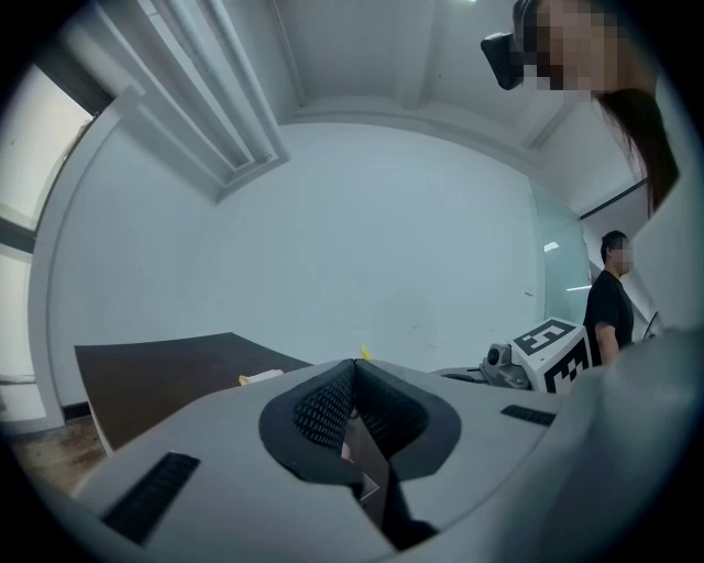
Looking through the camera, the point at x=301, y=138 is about 1155mm away.
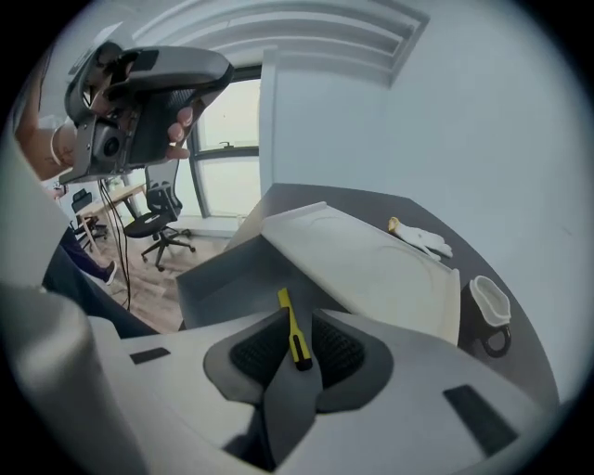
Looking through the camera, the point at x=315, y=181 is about 1326mm away.
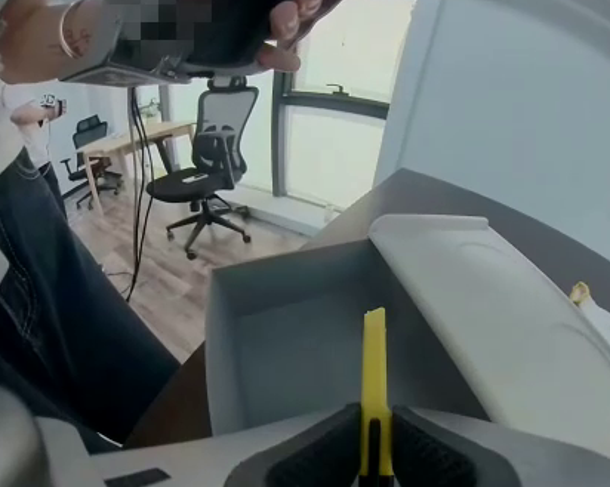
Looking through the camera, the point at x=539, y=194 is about 805mm away.
